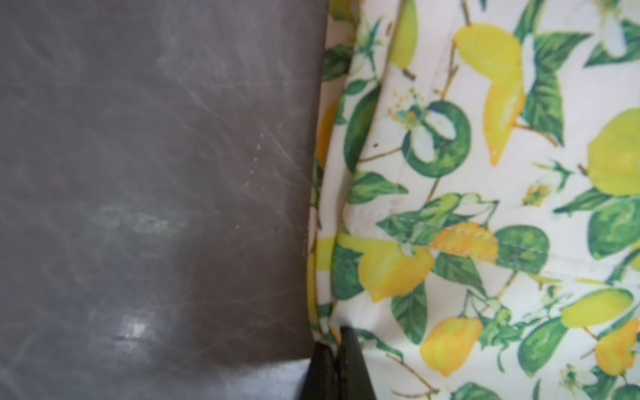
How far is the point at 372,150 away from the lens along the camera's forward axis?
0.080 meters

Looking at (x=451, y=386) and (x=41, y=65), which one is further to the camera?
(x=451, y=386)

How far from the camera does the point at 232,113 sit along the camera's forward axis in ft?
0.258

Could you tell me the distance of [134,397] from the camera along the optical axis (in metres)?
0.092

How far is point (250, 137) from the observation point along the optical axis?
0.081 m

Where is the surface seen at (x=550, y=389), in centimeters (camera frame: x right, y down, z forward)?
(8.9, 6.8, 11.3)

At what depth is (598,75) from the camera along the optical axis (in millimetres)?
75

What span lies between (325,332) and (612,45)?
0.111m

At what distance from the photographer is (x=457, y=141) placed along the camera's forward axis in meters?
0.079

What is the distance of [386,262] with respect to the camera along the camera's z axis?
0.090 m

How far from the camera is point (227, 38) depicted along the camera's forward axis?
0.074m

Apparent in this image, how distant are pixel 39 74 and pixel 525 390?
0.570 feet

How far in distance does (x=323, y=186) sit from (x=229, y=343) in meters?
0.053

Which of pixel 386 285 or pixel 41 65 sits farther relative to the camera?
pixel 386 285

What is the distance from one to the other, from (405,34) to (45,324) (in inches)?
4.47

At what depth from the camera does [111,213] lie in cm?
7.9

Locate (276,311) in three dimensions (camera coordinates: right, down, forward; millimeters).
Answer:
(-13, 32, 95)

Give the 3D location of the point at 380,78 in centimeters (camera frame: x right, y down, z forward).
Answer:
(1.6, -3.0, 7.4)

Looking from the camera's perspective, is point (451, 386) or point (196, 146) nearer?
point (196, 146)

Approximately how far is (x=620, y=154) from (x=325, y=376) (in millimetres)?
105

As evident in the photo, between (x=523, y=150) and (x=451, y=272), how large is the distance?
4.0 centimetres
